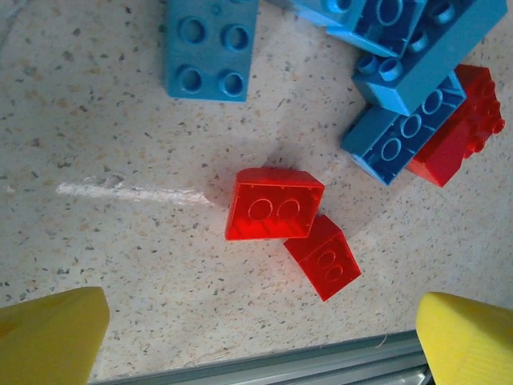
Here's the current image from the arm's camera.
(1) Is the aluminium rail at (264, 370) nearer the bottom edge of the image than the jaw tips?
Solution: yes
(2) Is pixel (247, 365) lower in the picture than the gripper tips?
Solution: yes
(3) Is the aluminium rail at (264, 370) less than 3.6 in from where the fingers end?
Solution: no
